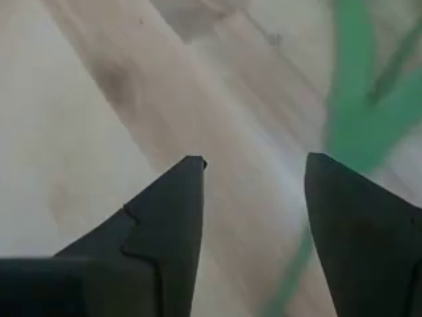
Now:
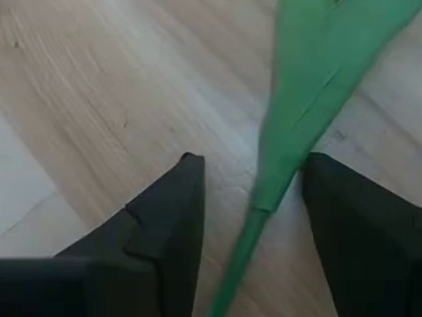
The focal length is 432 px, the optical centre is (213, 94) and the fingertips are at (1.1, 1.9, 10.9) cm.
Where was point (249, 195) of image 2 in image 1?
[300, 221]
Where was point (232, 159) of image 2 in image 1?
[291, 197]
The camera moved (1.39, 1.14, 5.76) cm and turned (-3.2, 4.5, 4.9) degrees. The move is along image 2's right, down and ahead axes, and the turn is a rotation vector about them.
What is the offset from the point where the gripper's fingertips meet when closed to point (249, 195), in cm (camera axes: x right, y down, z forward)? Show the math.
Match in image 1: (300, 221)
Lens distortion: small
With the camera's turn undone = (300, 221) rotated by (3.2, -4.5, -4.9) degrees = (273, 187)
Disparity in x = 273 - 249 = 24 px
Pixels from centre = 273 - 213 = 60 px
Depth = (focal length · move right - pixels from centre · move ahead) / disparity = (432 · 1.39 - 60 · 5.76) / 24 = (600.48 - 345.6) / 24 = 254.88 / 24 = 10.6 cm
Right of the camera = (x - centre x) · depth / focal length = (249 - 213) · 10.6 / 432 = 0.9 cm
Down from the camera = (y - centre y) · depth / focal length = (195 - 94) · 10.6 / 432 = 2.5 cm
Offset = (right, down, depth) - fingertips = (0.9, 2.5, 10.6) - (1.1, 1.9, 10.9) = (-0.2, 0.6, -0.3) cm
Between the fingers? yes
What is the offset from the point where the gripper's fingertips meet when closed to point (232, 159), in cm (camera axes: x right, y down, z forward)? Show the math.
Match in image 1: (291, 197)
Lens distortion: small
With the camera's turn undone = (291, 197) rotated by (3.2, -4.5, -4.9) degrees = (263, 165)
Disparity in x = 263 - 232 = 31 px
Pixels from centre = 263 - 213 = 50 px
Depth = (focal length · move right - pixels from centre · move ahead) / disparity = (432 · 1.39 - 50 · 5.76) / 31 = (600.48 - 288) / 31 = 312.48 / 31 = 10.1 cm
Right of the camera = (x - centre x) · depth / focal length = (232 - 213) · 10.1 / 432 = 0.4 cm
Down from the camera = (y - centre y) · depth / focal length = (159 - 94) · 10.1 / 432 = 1.5 cm
Offset = (right, down, depth) - fingertips = (0.4, 1.5, 10.1) - (1.1, 1.9, 10.9) = (-0.7, -0.4, -0.8) cm
Between the fingers? yes
